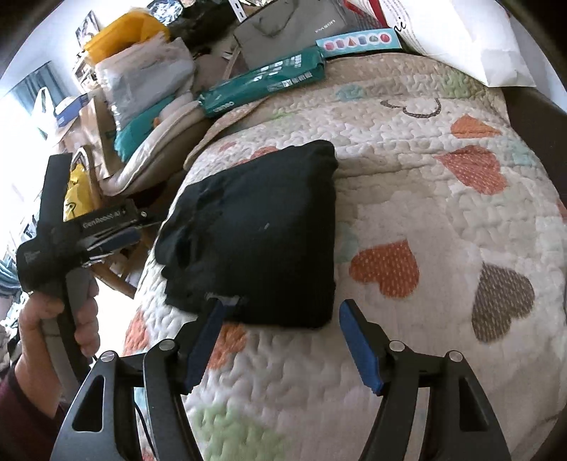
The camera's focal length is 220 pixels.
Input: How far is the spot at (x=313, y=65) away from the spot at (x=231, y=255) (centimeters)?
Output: 42.8 centimetres
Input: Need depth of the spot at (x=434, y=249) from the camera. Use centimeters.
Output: 16.2 centimetres
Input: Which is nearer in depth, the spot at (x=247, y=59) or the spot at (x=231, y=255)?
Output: The spot at (x=231, y=255)
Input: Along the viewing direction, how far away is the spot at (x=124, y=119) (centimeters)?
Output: 47.5 centimetres
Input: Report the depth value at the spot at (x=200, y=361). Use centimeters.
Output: 7.7 centimetres
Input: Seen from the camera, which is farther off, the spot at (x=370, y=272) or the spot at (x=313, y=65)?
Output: The spot at (x=313, y=65)
